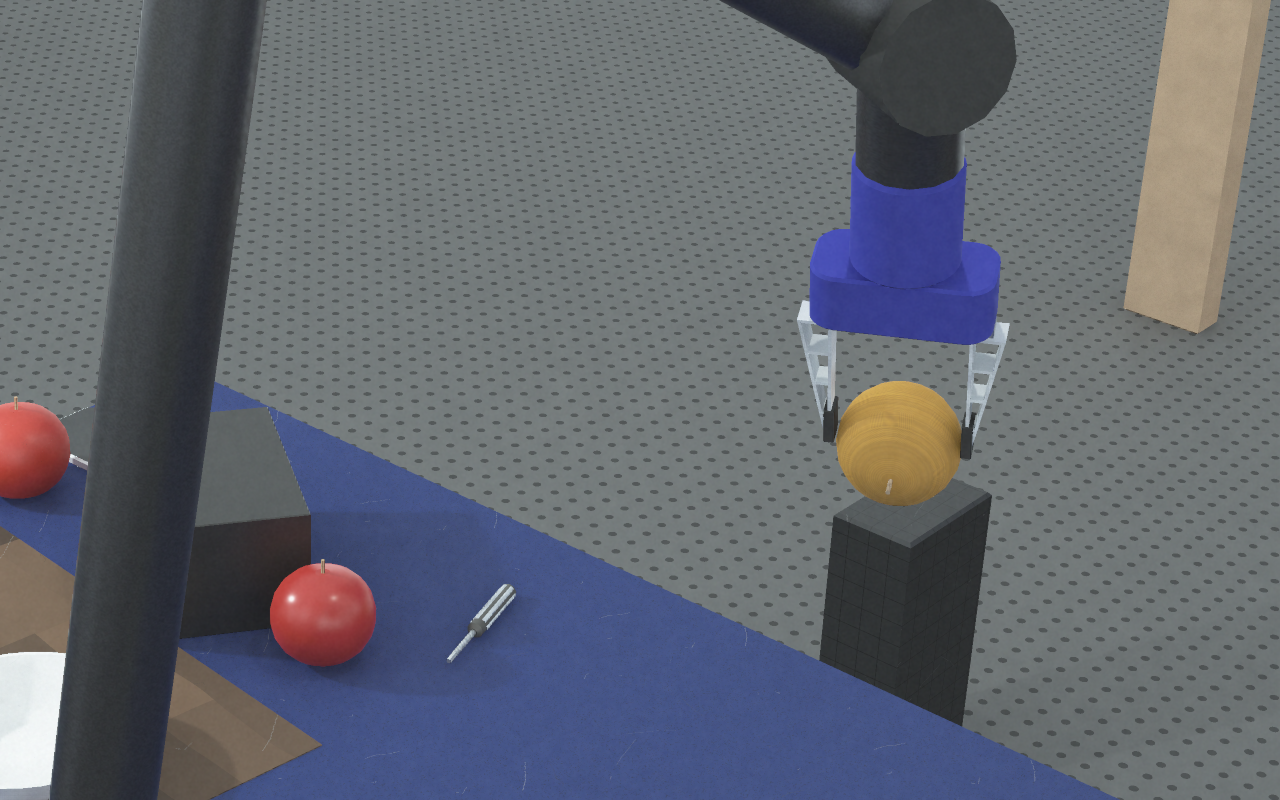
(1) Find the depth of the screwdriver at (486,616). Answer in centimetres. Answer in a sentence.
Solution: The screwdriver at (486,616) sits about 187 cm away.
(2) What's the camera's distance to the surface at (562,70) (centimetres)? Answer in a sentence.
Solution: The surface at (562,70) sits about 516 cm away.
(3) The surface at (562,70) is how far from the screwdriver at (486,616) (centimetres)? Tell me briefly.
Solution: 339 cm
(4) What is the distance between the camera and the surface at (1219,21) (centimetres)? Tell me briefly.
Solution: Approximately 399 cm.
(5) Please tell me whether the surface at (1226,669) or the surface at (337,342) is farther from the camera. Tell me briefly.
Solution: The surface at (337,342), by depth.
(6) I need to know if the surface at (1035,459) is closer than 200 cm to the camera. True or false?
Solution: false
(7) What's the distance to the surface at (81,686) from the camera position (centimetres)? Tell me briefly.
Solution: Approximately 131 cm.
